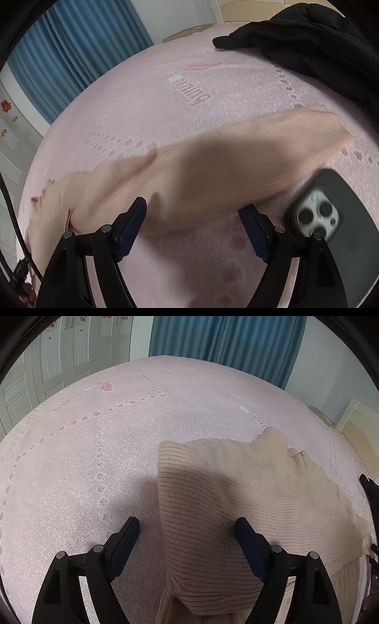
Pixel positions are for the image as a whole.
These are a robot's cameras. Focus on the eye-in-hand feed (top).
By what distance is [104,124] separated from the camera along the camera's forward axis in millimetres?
289

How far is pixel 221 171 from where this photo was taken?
12.8 centimetres

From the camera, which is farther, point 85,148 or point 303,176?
point 85,148

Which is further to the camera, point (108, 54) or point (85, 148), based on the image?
point (108, 54)

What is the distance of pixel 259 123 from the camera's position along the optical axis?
0.486 feet

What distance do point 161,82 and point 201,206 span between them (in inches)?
12.16

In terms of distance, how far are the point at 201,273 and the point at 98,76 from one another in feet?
7.072

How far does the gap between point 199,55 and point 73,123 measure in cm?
54.8

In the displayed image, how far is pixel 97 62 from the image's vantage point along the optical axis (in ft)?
4.149

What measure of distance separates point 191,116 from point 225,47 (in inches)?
12.68

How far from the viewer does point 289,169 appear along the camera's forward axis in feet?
0.357

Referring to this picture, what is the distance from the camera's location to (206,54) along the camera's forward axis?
35.8 centimetres

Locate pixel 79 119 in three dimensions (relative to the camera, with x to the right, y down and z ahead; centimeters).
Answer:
(-44.4, -16.6, 43.2)

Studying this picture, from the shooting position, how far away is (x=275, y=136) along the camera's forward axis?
0.132 metres

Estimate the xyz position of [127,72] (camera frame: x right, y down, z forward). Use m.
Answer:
(-0.317, -0.436, 0.566)

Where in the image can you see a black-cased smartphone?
[331, 213]

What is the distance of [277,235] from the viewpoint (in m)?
0.064

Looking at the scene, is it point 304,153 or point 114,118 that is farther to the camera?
point 114,118
